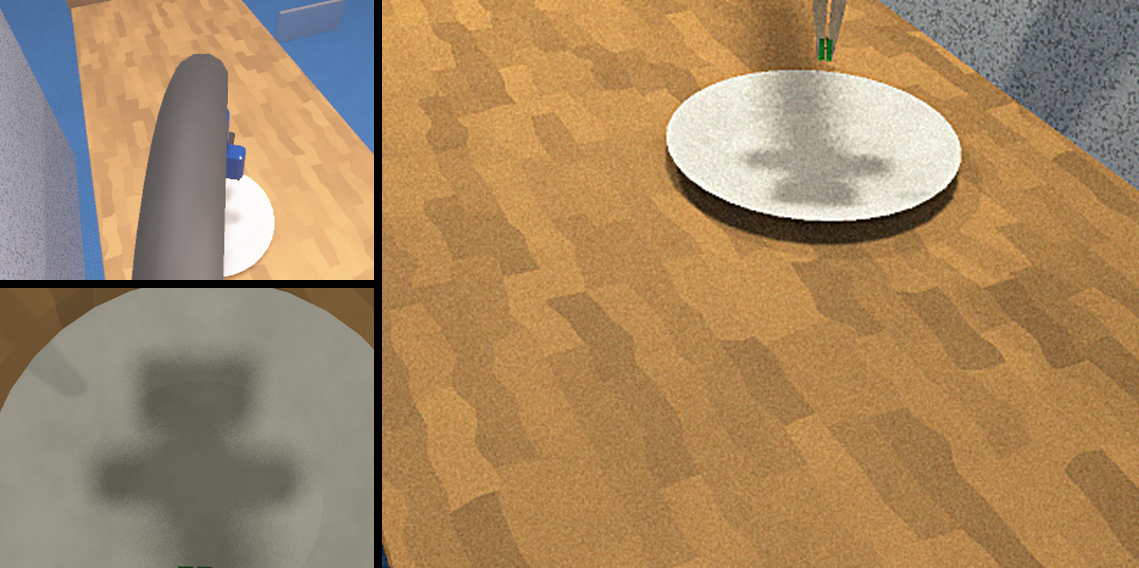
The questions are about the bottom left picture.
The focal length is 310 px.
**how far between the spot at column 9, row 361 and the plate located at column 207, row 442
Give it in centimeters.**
Around 14.0 cm

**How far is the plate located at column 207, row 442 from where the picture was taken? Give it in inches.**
Around 7.5 in

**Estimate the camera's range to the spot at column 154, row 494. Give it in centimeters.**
Around 19.3 cm

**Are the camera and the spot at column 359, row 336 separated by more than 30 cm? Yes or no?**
No

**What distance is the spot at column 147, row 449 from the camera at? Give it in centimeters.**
Around 19.3 cm

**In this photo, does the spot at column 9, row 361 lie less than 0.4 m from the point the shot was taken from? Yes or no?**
Yes

